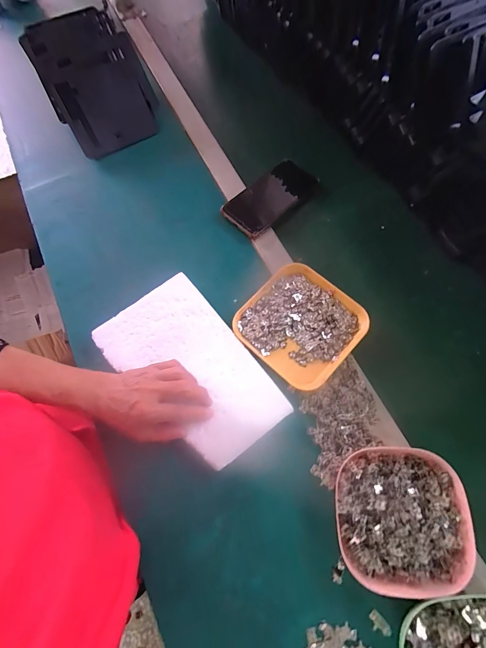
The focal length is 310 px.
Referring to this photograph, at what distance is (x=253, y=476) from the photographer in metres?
0.365

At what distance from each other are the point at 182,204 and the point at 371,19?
35.2 centimetres

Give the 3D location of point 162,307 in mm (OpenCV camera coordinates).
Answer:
(-110, -21, 425)

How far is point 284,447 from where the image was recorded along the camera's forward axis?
0.374m

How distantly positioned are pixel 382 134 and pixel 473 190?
0.528 ft

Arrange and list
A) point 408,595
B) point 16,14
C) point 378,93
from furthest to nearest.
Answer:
point 16,14 > point 378,93 > point 408,595

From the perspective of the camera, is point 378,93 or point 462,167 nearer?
point 462,167

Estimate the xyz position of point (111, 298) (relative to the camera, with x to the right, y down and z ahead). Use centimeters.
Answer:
(-20.1, -3.8, 47.5)

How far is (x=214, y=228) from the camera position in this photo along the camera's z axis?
497mm

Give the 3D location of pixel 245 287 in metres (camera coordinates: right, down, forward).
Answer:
(0.003, -0.053, 0.454)

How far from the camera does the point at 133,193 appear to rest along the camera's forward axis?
0.516 m

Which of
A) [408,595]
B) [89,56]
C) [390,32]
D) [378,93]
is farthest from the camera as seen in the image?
[89,56]

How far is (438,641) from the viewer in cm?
28.4

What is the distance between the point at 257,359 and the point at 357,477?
176 mm

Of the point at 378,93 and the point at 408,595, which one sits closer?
the point at 408,595

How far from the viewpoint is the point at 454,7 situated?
0.363m

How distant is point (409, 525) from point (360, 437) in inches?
3.70

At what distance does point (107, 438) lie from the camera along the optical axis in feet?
1.466

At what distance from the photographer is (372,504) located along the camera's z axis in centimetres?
31.8

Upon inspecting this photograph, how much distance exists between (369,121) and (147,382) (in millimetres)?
502

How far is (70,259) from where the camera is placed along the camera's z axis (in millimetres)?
483

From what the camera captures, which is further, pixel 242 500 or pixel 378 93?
pixel 378 93

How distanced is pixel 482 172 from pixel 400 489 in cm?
38.7
